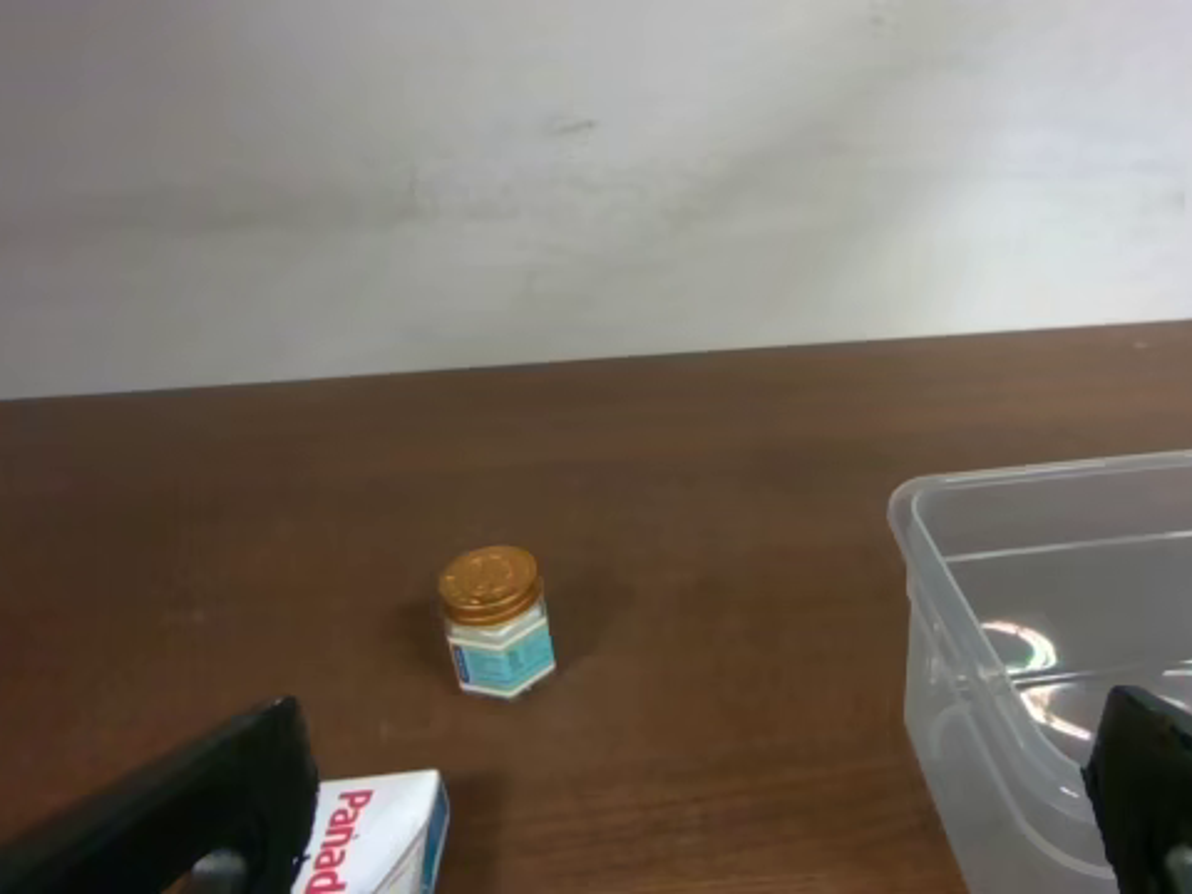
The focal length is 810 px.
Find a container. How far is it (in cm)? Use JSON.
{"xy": [490, 582], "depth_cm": 30.9}
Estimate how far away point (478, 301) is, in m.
0.597
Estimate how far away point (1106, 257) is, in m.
0.624
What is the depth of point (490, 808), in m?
0.281
